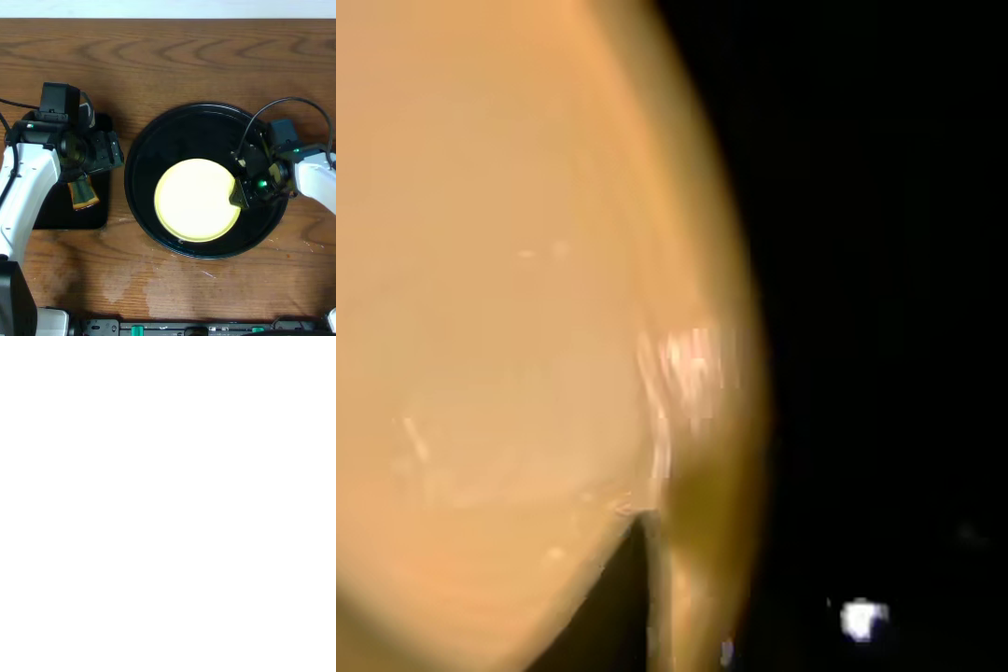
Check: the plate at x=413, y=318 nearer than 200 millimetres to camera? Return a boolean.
true
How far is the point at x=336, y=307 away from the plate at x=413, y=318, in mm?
21 millimetres
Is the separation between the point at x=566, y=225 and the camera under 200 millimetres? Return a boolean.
true
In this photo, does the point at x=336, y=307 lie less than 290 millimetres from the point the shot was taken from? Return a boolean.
true
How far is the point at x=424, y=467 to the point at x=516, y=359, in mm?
36 millimetres
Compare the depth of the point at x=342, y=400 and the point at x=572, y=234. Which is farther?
the point at x=342, y=400
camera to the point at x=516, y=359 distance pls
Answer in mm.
112 millimetres
